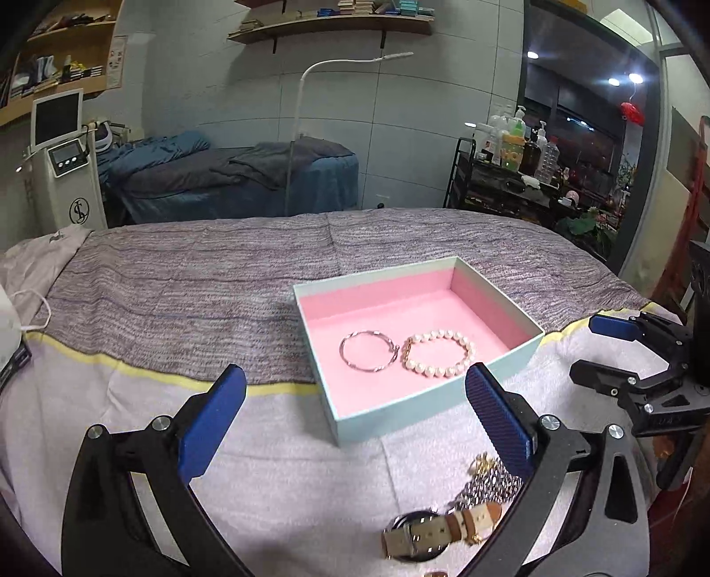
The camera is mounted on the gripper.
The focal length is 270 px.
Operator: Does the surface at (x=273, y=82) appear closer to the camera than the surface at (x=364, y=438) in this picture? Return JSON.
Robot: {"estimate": false}
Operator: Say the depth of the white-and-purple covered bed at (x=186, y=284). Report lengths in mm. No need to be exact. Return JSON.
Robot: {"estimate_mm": 313}
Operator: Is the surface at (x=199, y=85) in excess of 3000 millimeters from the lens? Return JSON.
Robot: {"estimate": false}
